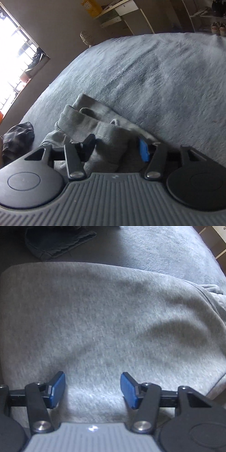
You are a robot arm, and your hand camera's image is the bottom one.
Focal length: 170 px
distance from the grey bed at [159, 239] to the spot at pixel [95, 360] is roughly 16.2 inches
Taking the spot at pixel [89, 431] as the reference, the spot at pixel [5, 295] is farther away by 3.3 inches.
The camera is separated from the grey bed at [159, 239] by 16.0 inches.
